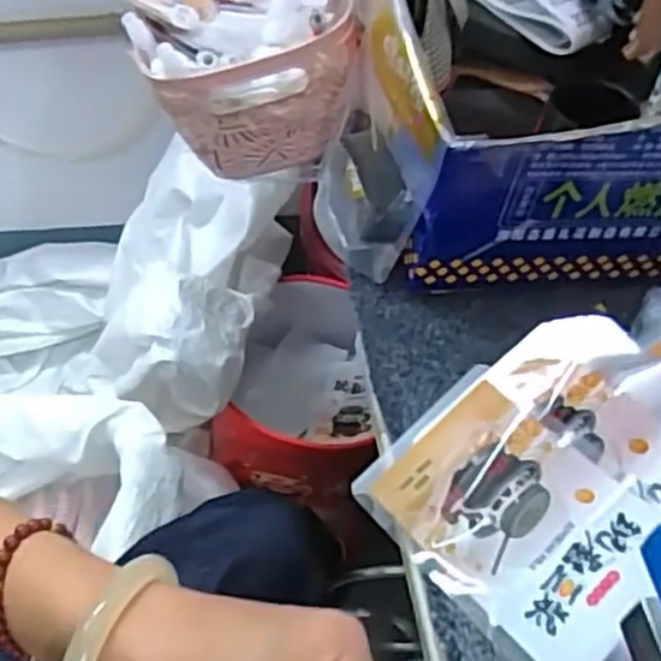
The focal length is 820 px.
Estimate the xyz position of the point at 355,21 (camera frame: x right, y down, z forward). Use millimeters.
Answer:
(16, -209, 555)

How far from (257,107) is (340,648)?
1.304 ft

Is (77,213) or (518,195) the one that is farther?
(77,213)

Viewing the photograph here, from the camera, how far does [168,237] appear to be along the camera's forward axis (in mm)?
945

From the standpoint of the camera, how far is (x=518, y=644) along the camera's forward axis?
405 millimetres

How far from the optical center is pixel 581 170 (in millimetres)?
491

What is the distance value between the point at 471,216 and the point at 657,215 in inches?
4.79

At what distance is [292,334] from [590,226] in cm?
61.0

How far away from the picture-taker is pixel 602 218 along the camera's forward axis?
526 mm

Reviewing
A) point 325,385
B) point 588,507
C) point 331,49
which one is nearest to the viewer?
point 588,507

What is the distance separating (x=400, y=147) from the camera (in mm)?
529

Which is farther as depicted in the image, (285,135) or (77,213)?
(77,213)

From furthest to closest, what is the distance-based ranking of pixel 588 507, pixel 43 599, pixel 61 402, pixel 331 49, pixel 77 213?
1. pixel 77 213
2. pixel 61 402
3. pixel 331 49
4. pixel 588 507
5. pixel 43 599

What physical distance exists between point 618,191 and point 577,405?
14.0 centimetres

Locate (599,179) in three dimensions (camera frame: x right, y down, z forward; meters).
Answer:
(0.159, -0.090, 0.498)

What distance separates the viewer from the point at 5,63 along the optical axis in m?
1.016

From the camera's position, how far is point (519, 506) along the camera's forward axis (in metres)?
0.445

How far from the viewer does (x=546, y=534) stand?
0.435 metres

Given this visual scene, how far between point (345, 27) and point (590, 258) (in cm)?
22.7

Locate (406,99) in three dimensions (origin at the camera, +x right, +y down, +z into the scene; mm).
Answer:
(46, -141, 501)

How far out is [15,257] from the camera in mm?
1214

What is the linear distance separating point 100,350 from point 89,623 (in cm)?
65.7

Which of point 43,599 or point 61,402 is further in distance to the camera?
point 61,402
